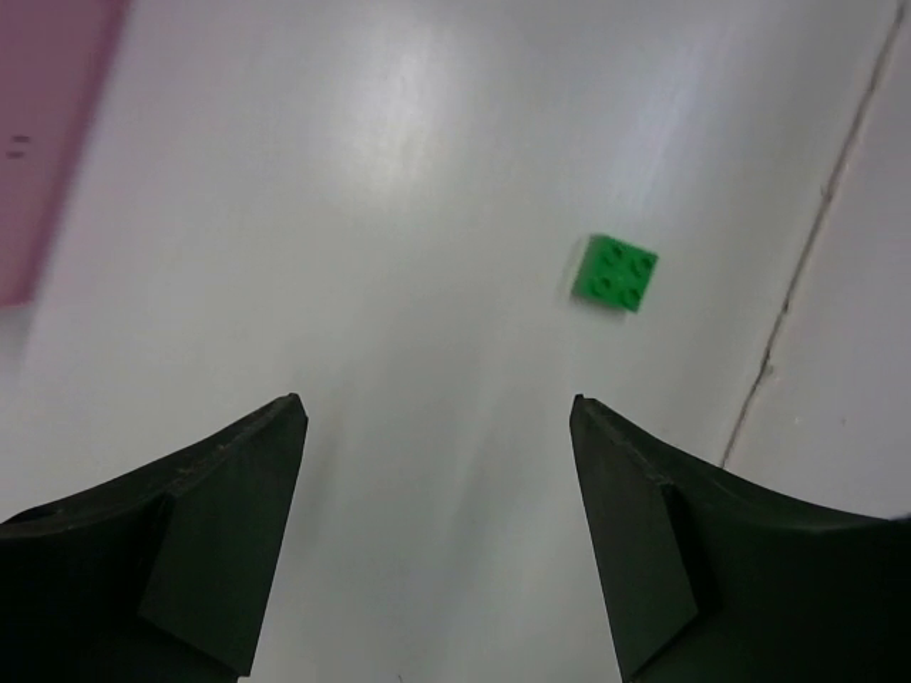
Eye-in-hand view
Q1. Tell me the distance between the camera and the green lego at pixel <615, 273>. A rough figure will do.
A1. 11 inches

Q2. Is the green lego at pixel <615, 273> small enough across to fit a 2.6 inches opening? (yes/no)
A2. yes

